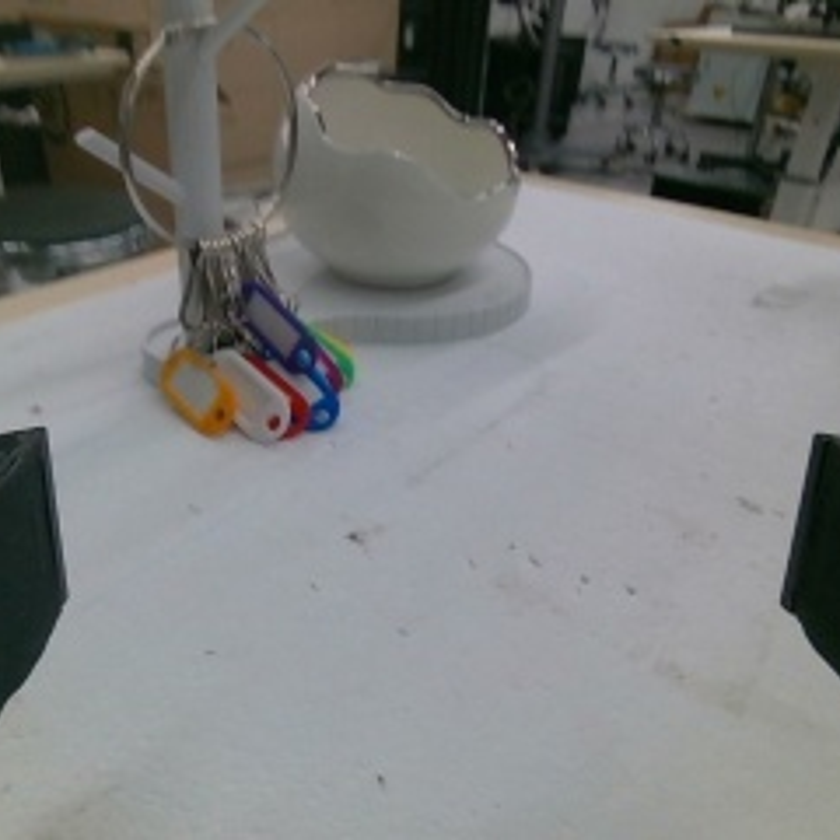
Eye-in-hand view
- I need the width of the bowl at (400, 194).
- 113 mm
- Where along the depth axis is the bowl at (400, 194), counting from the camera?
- 365 mm
